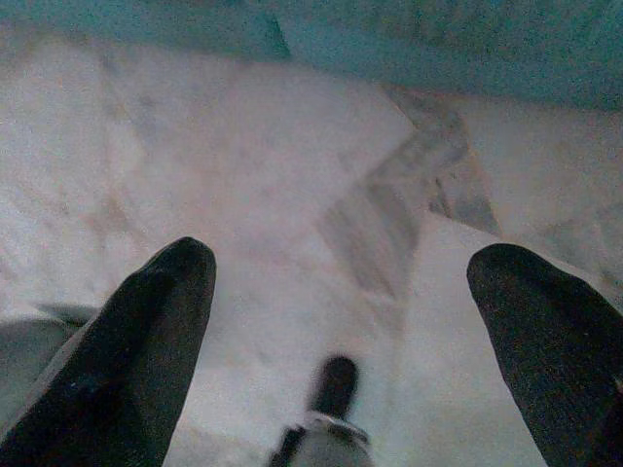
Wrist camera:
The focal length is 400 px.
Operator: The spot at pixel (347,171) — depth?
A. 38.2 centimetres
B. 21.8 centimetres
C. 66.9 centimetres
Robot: C. 66.9 centimetres
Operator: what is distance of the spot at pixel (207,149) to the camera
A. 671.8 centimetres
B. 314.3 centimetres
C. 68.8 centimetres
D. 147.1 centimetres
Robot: C. 68.8 centimetres
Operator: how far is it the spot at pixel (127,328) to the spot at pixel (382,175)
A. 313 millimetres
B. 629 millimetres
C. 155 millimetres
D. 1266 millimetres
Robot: B. 629 millimetres
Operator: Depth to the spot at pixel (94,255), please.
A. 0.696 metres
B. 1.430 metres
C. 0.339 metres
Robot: A. 0.696 metres
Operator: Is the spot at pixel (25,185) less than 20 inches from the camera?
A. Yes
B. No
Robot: B. No
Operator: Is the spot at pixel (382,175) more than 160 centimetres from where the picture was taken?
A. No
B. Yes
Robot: A. No
